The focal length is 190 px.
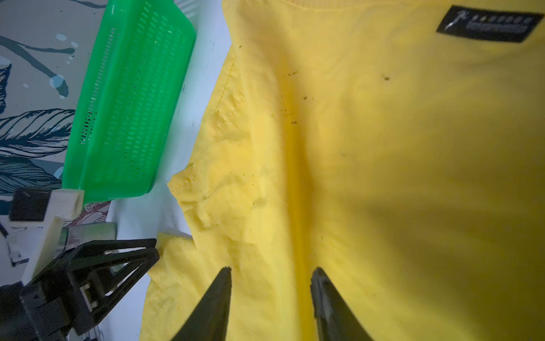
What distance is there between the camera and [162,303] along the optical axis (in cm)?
25.8

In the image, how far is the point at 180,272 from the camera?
23.2 cm

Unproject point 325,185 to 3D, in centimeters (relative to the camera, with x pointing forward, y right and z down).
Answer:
(14.0, 3.9, 1.2)

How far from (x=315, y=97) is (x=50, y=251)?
315mm

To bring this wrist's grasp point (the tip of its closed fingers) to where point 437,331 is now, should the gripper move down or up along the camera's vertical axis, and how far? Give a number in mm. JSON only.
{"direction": "down", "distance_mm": 27}

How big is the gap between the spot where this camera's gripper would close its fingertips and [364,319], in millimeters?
71

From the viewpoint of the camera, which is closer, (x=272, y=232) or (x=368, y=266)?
(x=368, y=266)

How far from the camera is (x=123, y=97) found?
0.273 m

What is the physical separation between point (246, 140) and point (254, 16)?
4.35 inches

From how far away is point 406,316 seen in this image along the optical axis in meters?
0.104

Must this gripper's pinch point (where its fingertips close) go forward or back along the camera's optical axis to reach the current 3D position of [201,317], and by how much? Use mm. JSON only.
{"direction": "back", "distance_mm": 31}

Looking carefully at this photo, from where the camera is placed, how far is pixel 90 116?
1.376 feet

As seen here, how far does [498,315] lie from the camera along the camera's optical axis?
87 millimetres

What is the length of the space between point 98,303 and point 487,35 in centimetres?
37.6

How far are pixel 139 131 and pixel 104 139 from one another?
0.047 metres

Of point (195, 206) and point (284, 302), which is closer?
point (284, 302)

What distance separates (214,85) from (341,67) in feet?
0.614

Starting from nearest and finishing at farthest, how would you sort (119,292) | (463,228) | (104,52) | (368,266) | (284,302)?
1. (463,228)
2. (368,266)
3. (284,302)
4. (119,292)
5. (104,52)

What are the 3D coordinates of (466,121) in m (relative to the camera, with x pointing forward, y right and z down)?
(0.101, 0.103, -0.023)

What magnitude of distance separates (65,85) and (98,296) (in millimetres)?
472

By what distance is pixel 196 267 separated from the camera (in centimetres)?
22.0

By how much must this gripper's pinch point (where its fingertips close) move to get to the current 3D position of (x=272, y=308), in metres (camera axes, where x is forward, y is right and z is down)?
(0.055, 0.002, 0.052)

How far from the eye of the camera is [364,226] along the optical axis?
0.402 feet

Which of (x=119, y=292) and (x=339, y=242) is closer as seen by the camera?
(x=339, y=242)

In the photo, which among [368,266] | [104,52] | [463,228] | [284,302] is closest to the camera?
[463,228]

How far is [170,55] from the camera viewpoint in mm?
313

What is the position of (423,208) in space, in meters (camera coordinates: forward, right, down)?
(0.107, 0.085, 0.021)
